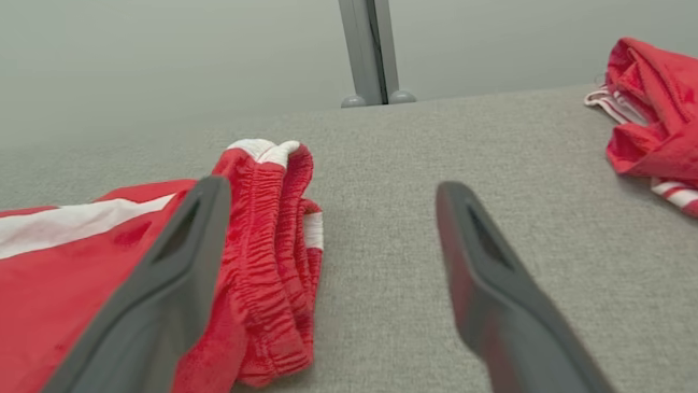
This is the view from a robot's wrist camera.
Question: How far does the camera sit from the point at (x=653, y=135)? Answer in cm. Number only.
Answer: 30.0

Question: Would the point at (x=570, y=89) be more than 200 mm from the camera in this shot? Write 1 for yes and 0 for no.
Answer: 1

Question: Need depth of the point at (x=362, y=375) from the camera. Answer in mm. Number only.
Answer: 224

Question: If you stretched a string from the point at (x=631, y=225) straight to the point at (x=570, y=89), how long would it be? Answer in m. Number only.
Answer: 0.192

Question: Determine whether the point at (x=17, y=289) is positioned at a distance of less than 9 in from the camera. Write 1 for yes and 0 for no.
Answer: 0

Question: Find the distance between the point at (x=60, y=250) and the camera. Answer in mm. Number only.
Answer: 304

